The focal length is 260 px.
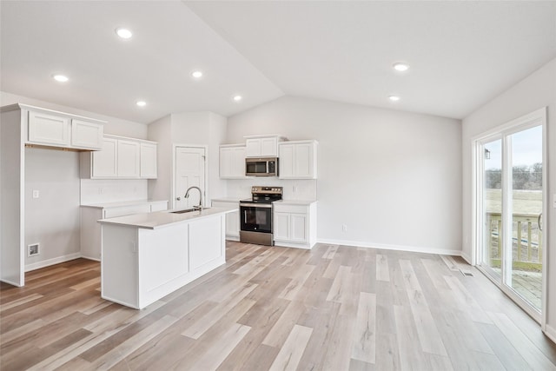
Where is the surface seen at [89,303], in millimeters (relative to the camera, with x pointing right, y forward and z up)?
(-2053, 2789, -1290)

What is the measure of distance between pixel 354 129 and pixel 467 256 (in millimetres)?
2935

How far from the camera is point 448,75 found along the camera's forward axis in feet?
9.23

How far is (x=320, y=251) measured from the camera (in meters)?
4.80

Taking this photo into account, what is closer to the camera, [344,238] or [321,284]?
[321,284]

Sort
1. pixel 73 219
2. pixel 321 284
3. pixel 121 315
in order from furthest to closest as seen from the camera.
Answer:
pixel 73 219 > pixel 321 284 > pixel 121 315

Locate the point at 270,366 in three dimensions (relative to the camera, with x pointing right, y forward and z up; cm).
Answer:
(-5, 187, -132)

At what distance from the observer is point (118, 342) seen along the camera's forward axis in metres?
2.12

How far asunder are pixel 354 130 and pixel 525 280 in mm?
3363

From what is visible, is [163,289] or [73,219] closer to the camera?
[163,289]

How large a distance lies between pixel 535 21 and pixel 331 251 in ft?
12.9

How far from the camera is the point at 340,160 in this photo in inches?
206

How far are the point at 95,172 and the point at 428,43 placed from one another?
5.00 meters

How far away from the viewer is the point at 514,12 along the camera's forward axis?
1.68 meters

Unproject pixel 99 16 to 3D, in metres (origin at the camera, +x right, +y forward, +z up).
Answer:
(-1.80, 2.58, 1.71)

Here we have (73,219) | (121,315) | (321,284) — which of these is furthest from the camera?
(73,219)

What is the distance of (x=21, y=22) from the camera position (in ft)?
8.19

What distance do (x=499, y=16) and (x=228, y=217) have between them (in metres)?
5.03

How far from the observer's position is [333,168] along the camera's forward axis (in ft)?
17.3

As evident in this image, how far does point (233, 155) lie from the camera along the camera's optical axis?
5887mm

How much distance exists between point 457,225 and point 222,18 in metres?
4.85

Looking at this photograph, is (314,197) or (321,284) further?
(314,197)

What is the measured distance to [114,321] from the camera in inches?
96.2
